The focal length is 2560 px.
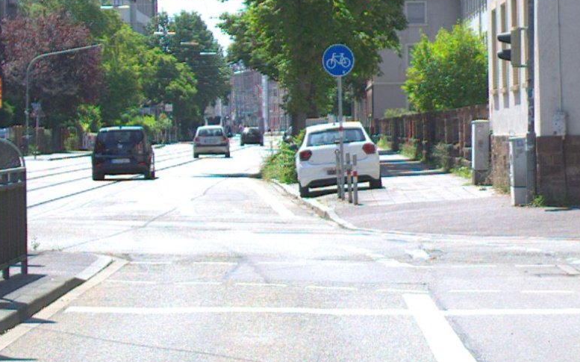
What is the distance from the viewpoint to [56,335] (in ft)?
61.3

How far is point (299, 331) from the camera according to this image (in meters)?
18.9

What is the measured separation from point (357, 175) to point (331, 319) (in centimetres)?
2929

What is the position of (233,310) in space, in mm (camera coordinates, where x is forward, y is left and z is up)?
(21138, 469, -1060)

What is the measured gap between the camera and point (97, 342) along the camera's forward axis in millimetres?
18009

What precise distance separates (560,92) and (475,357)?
76.4ft

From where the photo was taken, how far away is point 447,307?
21.9 meters

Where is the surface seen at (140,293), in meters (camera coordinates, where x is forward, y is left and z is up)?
(23.21, 1.35, -1.02)

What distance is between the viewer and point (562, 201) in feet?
130

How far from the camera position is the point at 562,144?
131 ft

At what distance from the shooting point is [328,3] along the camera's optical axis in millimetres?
69320

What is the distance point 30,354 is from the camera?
677 inches

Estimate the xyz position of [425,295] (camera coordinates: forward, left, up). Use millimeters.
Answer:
(23596, -1254, -1047)

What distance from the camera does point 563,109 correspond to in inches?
1567
